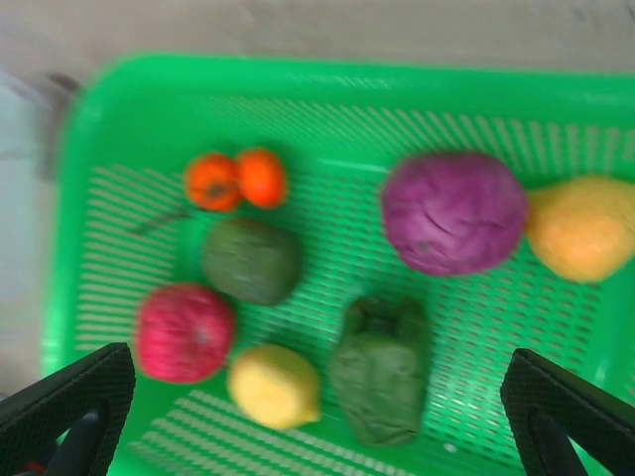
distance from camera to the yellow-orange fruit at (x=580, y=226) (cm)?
18.8

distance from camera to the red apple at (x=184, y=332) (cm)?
26.4

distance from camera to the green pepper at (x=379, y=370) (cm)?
21.1

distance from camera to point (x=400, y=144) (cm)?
22.9

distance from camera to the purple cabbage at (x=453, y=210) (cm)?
18.8

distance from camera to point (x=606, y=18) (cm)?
22.3

